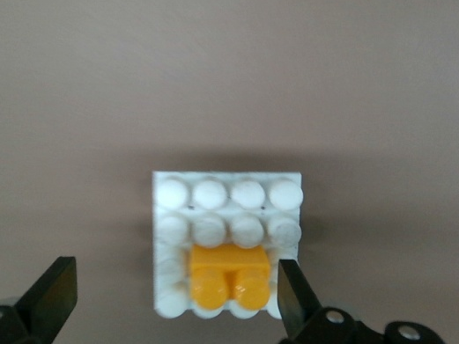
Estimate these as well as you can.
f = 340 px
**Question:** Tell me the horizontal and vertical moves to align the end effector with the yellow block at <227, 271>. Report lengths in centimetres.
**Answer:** The move is 3.1 cm right and 5.0 cm down.

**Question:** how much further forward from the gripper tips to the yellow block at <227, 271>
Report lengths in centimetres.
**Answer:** Roughly 9.4 cm ahead of the tips.

